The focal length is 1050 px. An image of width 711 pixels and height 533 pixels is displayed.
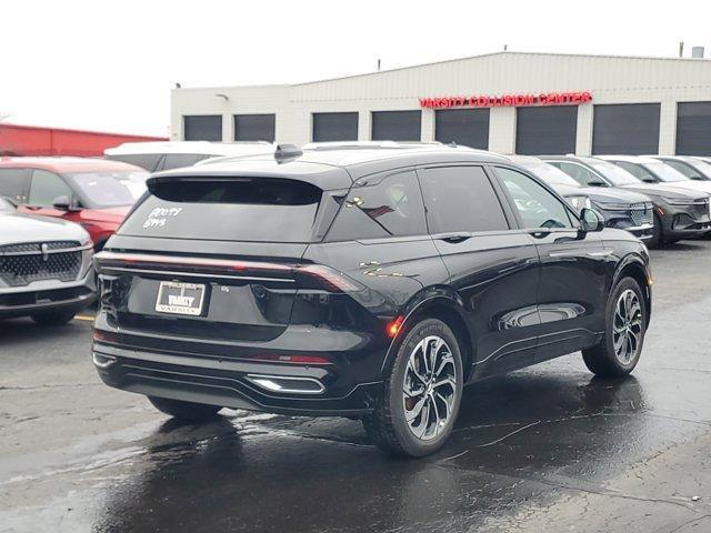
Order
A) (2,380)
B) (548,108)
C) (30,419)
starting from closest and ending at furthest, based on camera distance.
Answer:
(30,419) → (2,380) → (548,108)

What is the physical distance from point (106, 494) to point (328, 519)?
1.19m

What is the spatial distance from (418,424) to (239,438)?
1.17 metres

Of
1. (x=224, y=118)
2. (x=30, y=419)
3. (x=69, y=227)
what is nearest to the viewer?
(x=30, y=419)

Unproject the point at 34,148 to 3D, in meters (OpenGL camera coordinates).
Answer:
(-10.94, 4.04, -35.91)

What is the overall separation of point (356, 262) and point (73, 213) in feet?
25.6

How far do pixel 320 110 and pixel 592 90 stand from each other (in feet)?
44.0

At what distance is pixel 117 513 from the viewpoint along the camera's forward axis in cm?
502

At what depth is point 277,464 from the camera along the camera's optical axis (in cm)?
580

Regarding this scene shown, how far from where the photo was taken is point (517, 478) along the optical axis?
5.52 m

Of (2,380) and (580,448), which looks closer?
(580,448)

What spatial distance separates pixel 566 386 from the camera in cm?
778

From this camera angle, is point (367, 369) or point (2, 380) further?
point (2, 380)

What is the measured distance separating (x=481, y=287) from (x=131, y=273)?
2.04 m

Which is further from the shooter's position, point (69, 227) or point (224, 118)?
point (224, 118)

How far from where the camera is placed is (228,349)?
17.8 ft

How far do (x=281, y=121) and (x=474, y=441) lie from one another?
148ft

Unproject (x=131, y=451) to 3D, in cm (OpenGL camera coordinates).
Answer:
(-130, -107, -609)

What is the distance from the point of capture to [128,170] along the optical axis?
1391 centimetres

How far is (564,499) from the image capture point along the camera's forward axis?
518 centimetres

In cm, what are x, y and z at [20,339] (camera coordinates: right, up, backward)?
(-319, -69, -1001)

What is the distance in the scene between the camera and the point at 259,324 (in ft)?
17.7

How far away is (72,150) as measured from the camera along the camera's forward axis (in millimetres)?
36906
